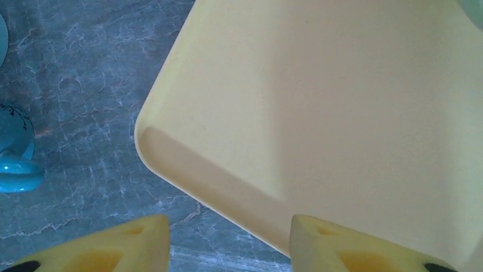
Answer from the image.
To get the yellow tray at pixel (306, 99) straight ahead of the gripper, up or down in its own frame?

Down.

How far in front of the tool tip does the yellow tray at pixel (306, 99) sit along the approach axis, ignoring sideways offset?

14.3cm.

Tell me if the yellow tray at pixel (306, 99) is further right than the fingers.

Yes.

